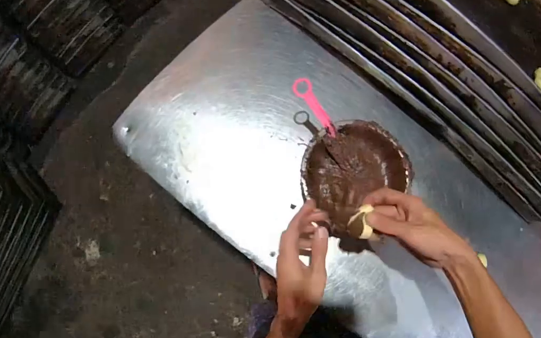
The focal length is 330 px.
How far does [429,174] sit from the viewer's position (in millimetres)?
573

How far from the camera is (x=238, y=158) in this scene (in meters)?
0.571

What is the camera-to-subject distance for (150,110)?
0.605 m

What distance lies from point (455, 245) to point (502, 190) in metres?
0.311

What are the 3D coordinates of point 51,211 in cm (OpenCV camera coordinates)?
(-109.7, 15.9, 134.4)

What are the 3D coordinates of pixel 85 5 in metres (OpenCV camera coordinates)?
(-0.958, -0.849, 1.315)

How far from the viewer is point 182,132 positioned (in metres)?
0.587

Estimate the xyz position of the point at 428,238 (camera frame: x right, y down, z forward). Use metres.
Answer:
(0.198, 0.086, 0.372)

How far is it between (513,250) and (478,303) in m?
0.325

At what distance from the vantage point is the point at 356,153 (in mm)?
538

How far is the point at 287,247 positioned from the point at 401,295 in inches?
10.60

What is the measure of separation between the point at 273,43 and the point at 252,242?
1.295 ft

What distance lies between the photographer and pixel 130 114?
602 mm

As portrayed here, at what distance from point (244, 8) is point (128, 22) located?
127.2cm

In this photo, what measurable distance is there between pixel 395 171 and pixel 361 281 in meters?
0.198

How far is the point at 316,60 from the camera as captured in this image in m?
0.624

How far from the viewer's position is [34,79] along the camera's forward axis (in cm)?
121.2

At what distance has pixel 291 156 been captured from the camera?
57.4 cm
